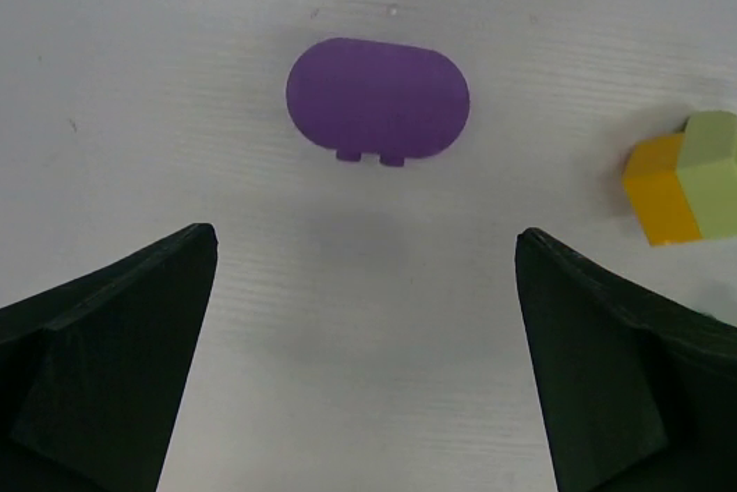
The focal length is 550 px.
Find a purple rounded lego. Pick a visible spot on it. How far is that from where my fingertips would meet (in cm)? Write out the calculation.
Where the fingertips would meet: pixel (361, 238), depth ≈ 14.9 cm
Purple rounded lego: pixel (378, 101), depth ≈ 18.2 cm
Forward = object depth − fingertip depth = 18.2 − 14.9 = 3.3 cm
Right of the fingertips ≈ 0.4 cm
Down from the fingertips ≈ -4.2 cm
Total distance = √(forward² + right² + down²) = √(3.3² + 0.4² + (-4.2)²) = 5.4 cm
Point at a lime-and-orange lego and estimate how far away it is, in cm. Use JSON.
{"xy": [701, 181], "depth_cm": 18.6}
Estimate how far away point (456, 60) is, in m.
0.211
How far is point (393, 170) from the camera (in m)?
0.221
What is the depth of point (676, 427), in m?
0.067
